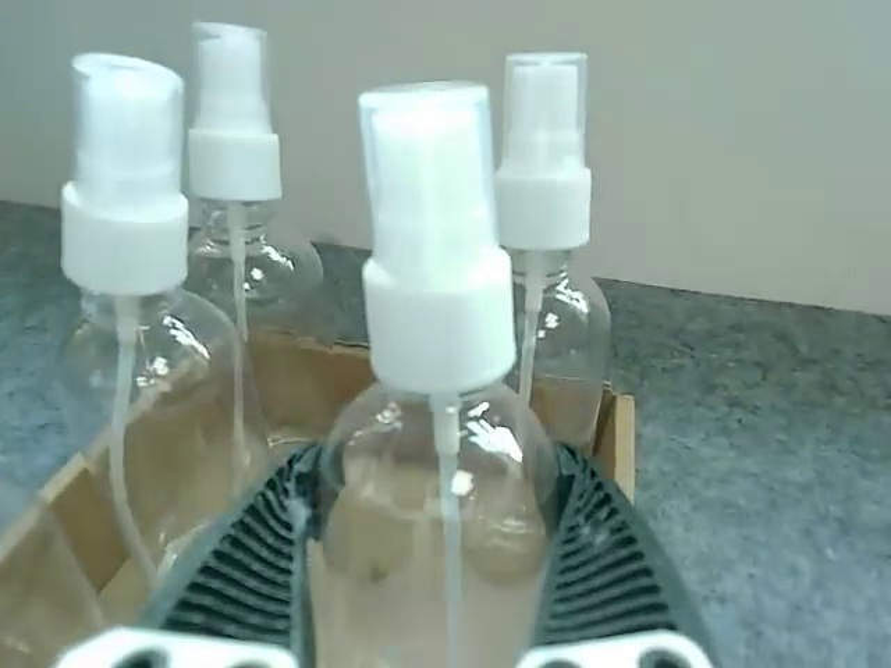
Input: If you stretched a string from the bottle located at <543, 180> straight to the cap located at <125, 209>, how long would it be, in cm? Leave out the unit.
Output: 8.4
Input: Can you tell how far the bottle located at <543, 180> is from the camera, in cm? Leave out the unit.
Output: 13.8
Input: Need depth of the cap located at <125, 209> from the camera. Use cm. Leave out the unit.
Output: 11.7
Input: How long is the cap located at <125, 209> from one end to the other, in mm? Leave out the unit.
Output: 44
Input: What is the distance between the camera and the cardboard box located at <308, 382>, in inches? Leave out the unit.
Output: 9.3
